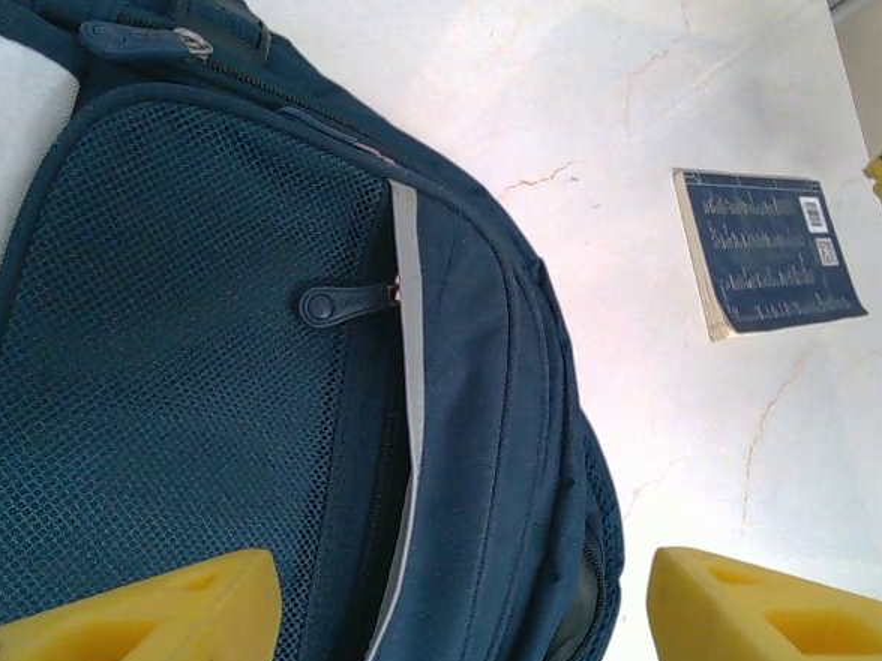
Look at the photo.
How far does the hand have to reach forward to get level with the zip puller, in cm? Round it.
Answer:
approx. 11 cm
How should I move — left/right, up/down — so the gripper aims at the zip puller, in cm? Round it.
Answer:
left 4 cm, up 1 cm
